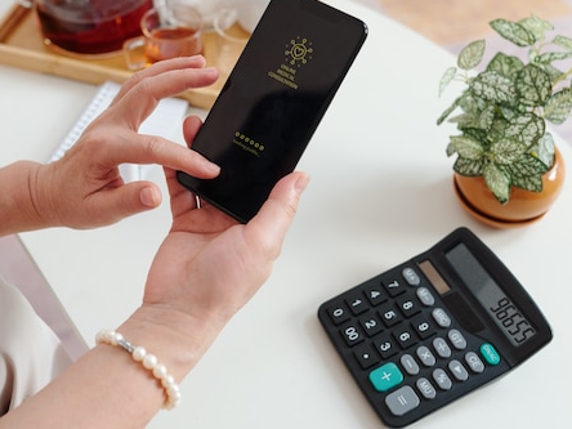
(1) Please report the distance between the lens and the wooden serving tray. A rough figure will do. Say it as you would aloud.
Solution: One hundred centimetres
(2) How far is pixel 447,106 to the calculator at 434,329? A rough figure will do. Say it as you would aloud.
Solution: Twenty-four centimetres
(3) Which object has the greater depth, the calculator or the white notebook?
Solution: The white notebook
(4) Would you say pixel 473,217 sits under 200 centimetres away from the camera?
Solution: Yes
